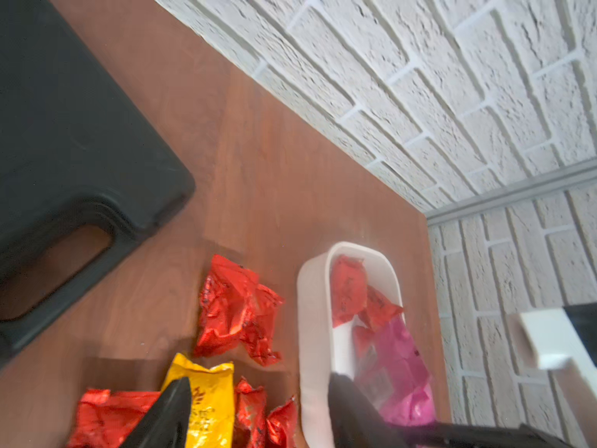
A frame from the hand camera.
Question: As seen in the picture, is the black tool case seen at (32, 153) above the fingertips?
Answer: yes

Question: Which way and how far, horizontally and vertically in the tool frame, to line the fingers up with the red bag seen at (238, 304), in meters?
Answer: 0.024 m to the left, then 0.084 m down

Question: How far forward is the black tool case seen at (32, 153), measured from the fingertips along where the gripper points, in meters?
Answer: 0.106 m

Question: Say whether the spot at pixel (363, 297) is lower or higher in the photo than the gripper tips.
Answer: higher

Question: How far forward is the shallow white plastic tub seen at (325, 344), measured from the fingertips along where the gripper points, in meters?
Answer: 0.143 m

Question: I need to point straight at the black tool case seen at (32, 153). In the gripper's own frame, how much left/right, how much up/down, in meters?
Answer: 0.144 m to the left, then 0.059 m up

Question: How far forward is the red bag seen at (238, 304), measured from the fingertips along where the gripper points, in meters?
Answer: 0.140 m

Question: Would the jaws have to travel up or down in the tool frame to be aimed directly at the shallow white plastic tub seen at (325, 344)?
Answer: down

